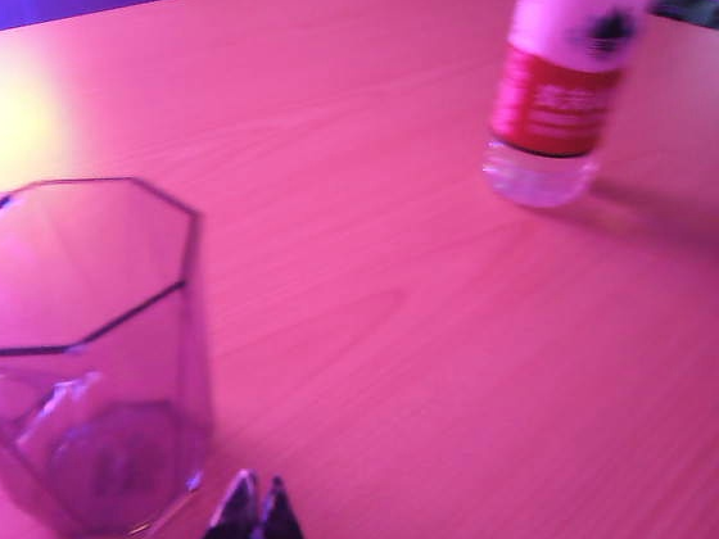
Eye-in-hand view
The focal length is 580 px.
- Please give the horizontal and the vertical move that line up the jaws with the bottle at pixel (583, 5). Answer in a sentence.
- The move is 0.137m to the right and 0.051m up.
- How far does the TCP still need to travel forward to reach the level of the bottle? Tell me briefly.
- 0.250m from the fingertips.
